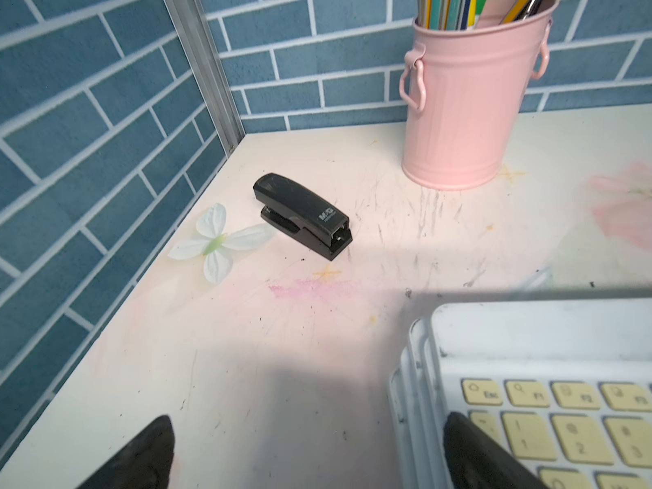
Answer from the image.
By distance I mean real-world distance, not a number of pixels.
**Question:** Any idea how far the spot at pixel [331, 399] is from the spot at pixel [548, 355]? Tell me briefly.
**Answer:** The distance is about 110 millimeters.

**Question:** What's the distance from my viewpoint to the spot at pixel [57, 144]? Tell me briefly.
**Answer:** 249 millimeters, roughly.

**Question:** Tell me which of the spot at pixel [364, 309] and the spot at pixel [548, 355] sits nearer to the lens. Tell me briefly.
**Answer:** The spot at pixel [548, 355] is nearer the lens.

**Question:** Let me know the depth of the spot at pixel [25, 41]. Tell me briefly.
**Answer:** That's 226 millimeters.

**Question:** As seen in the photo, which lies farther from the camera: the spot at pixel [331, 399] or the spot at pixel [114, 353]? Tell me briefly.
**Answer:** I think the spot at pixel [114, 353].

